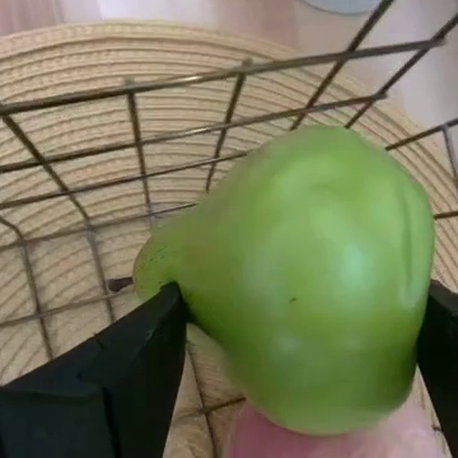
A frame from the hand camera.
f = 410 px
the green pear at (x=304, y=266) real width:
6.1 cm
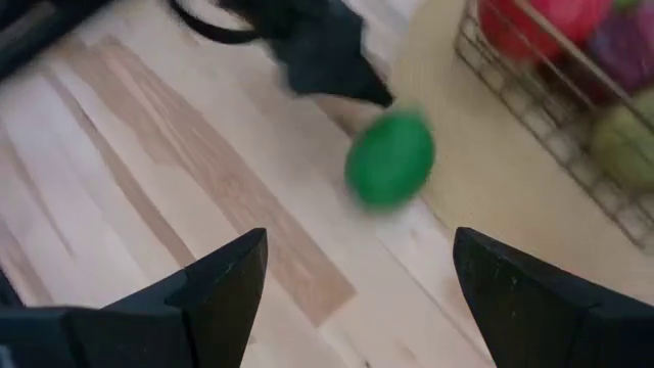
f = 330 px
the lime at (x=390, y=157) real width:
7.6 cm
